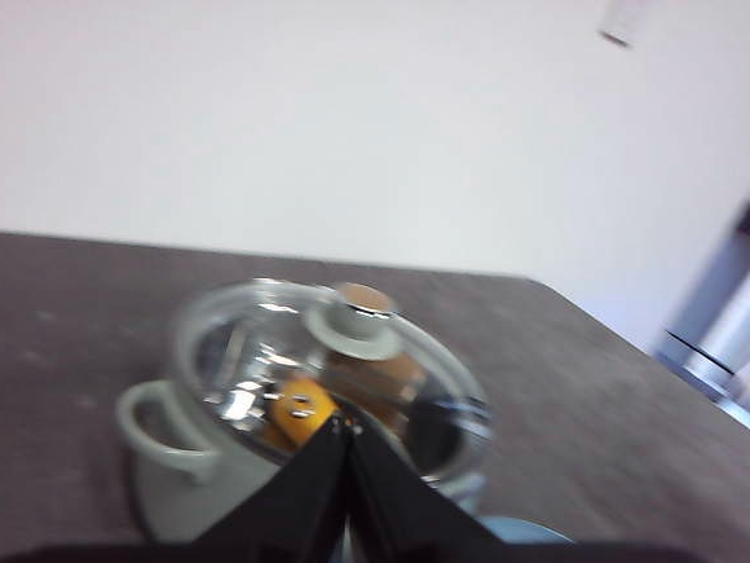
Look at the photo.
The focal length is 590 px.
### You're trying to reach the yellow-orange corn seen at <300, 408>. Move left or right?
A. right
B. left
B

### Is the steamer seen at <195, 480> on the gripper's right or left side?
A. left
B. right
A

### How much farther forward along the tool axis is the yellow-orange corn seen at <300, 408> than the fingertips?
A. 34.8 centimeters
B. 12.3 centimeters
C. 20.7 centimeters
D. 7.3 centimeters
C

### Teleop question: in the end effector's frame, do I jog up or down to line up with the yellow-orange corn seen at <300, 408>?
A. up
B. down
B

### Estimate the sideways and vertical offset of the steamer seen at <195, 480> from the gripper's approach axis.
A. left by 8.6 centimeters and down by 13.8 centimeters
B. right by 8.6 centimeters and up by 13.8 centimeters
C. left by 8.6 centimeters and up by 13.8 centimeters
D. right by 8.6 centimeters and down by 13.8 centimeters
A

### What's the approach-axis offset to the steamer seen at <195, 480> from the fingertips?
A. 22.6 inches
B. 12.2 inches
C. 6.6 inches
C

